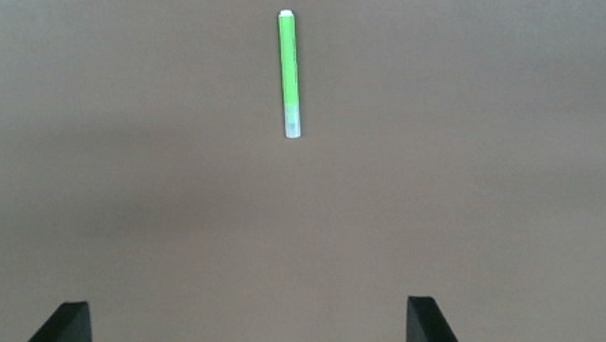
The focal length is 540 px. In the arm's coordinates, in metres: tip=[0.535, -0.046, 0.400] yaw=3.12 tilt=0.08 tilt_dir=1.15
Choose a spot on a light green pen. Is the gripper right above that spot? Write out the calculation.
Light green pen: pixel (285, 18)
Spot straight below the gripper: (288, 102)
Gap right in the picture ≈ -0.001 m
Gap up in the picture ≈ 0.087 m
Picture right, in the arm's axes = (cos(yaw), sin(yaw)) = (cos(3.12), sin(3.12)) = (-1.000, 0.022)
Picture up, in the arm's axes = (-sin(yaw), cos(yaw)) = (-0.022, -1.000)
Move = gap right × picture right + gap up × picture up = -0.001 × (-1.000, 0.022) + 0.087 × (-0.022, -1.000) = (-0.001, -0.087) m
New position = tip + move = (0.535, -0.046) + (-0.001, -0.087) = (0.534, -0.133) m
Distance to move = √((-0.001)² + (-0.087)²) = 0.087 m
Lined up (within 0.02 m)? 0.087 ≥ 0.02, so no
